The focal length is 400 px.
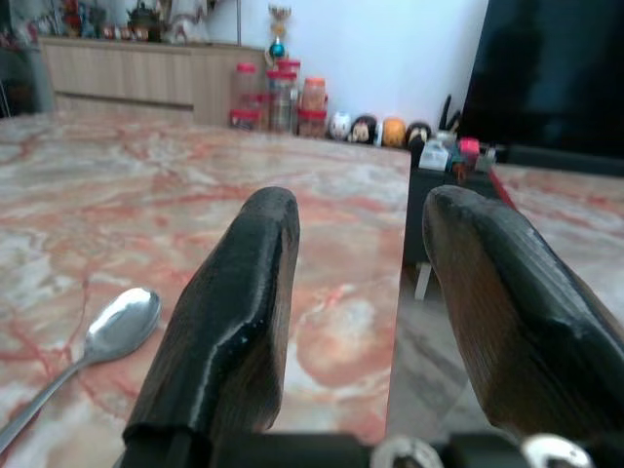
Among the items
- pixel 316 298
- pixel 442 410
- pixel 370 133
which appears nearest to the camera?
pixel 316 298

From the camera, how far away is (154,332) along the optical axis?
0.872 ft

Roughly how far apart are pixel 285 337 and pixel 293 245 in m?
0.02

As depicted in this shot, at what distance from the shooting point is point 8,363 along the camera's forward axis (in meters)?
0.23

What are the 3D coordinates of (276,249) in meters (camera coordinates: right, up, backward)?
(-0.006, -0.004, -0.067)

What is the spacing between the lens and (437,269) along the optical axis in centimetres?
9.6

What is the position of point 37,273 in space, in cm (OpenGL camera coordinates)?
(-22.5, -3.7, -31.9)

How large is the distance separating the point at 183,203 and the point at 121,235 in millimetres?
102

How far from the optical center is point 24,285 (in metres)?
0.30

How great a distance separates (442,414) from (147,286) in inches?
40.14

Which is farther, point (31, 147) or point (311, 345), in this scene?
point (31, 147)

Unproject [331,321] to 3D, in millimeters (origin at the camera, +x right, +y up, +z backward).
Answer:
(14, -70, -293)

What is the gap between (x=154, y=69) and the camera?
1.20 metres

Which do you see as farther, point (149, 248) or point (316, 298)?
point (149, 248)

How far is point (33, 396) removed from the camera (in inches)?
8.45

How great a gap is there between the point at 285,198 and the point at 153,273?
28.2 centimetres

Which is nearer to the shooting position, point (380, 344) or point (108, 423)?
point (108, 423)

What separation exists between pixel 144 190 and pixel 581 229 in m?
0.57

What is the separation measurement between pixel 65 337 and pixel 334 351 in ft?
0.58

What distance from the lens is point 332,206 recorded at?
50.7 cm

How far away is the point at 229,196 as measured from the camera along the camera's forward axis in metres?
0.51

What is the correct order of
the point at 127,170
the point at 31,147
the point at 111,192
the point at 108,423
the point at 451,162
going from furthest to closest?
1. the point at 451,162
2. the point at 31,147
3. the point at 127,170
4. the point at 111,192
5. the point at 108,423

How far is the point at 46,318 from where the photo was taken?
0.890 ft
